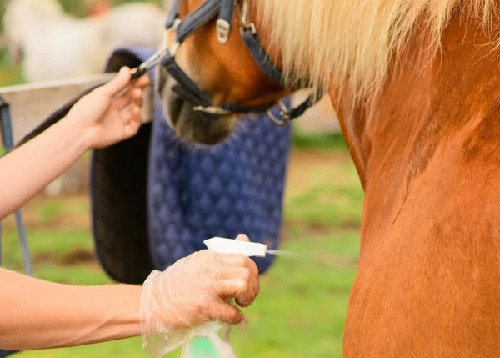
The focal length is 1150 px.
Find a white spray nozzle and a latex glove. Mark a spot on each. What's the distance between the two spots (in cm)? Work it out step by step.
White spray nozzle: at (236, 247), depth ≈ 128.8 cm
Latex glove: at (196, 296), depth ≈ 125.7 cm
Offset in the image plane ≈ 6.8 cm
Depth offset = 128.8 − 125.7 = 3.1 cm
Total distance = √(offset in the image plane² + depth offset²) = √(6.8² + 3.1²) = 7.5 cm
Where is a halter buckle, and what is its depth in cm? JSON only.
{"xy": [212, 110], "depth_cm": 176.6}
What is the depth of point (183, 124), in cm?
184.6
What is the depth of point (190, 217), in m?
2.050
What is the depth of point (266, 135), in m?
2.168
